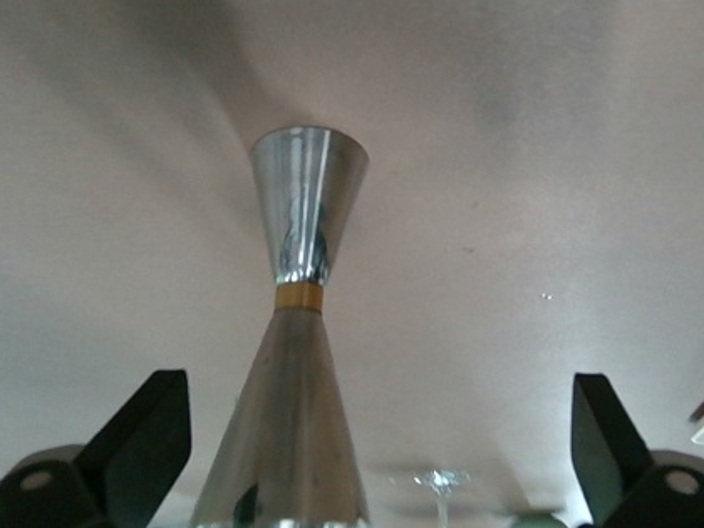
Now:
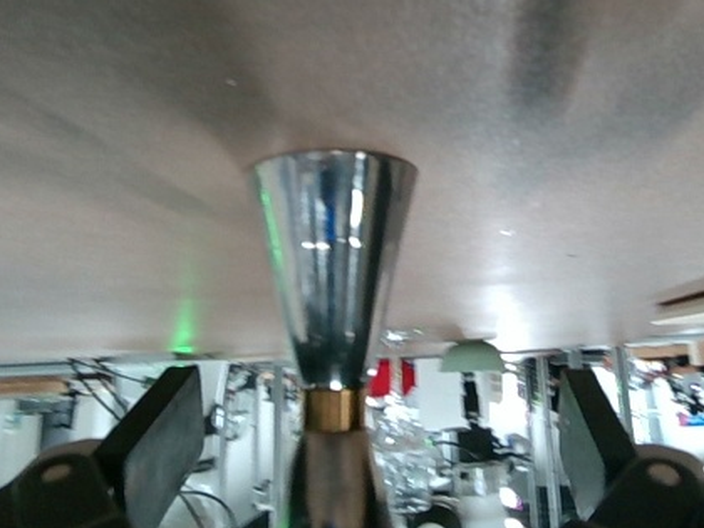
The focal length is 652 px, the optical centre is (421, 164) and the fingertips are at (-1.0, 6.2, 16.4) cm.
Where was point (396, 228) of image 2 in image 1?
[353, 196]
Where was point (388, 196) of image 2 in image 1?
[345, 167]
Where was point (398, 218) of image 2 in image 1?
[353, 189]
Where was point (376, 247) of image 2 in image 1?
[334, 200]
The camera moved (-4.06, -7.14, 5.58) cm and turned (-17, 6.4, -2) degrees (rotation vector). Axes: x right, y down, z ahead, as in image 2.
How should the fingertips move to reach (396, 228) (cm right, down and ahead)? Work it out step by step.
In image 1: (353, 196)
Lens distortion: small
Corrected for the turn = (353, 196) rotated by (17, -6.4, 2) degrees = (277, -6)
Disparity in y = -6 − 228 = -234 px
Pixels from centre = -6 − 164 = -170 px
Depth = (focal length × move down − pixels from centre × move ahead) ÷ disparity = (652 × (-7.14) − (-170) × 5.58) ÷ (-234) = (-4655.28 − (-948.6)) ÷ (-234) = -3706.68 ÷ (-234) = 15.8 cm
Right of the camera = (x − centre x) × depth ÷ focal length = (396 − 421) × 15.8 ÷ 652 = -0.6 cm
Down from the camera = (y − centre y) × depth ÷ focal length = (228 − 164) × 15.8 ÷ 652 = 1.6 cm
From the fingertips = (right, down, depth) − fingertips = (-0.6, 1.6, 15.8) − (-1.0, 6.2, 16.4) = (0.4, -4.6, -0.6) cm
If I closed now, would that point be between the fingertips? no
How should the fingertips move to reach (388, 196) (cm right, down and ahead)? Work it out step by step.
In image 1: (345, 167)
Lens distortion: small
Corrected for the turn = (345, 167) rotated by (17, -6.4, 2) degrees = (268, -38)
Disparity in y = -38 − 196 = -234 px
Pixels from centre = -38 − 164 = -202 px
Depth = (focal length × move down − pixels from centre × move ahead) ÷ disparity = (652 × (-7.14) − (-202) × 5.58) ÷ (-234) = (-4655.28 − (-1127.16)) ÷ (-234) = -3528.12 ÷ (-234) = 15.1 cm
Right of the camera = (x − centre x) × depth ÷ focal length = (388 − 421) × 15.1 ÷ 652 = -0.8 cm
Down from the camera = (y − centre y) × depth ÷ focal length = (196 − 164) × 15.1 ÷ 652 = 0.7 cm
From the fingertips = (right, down, depth) − fingertips = (-0.8, 0.7, 15.1) − (-1.0, 6.2, 16.4) = (0.2, -5.5, -1.3) cm
If I closed now, would that point be between the fingertips? no
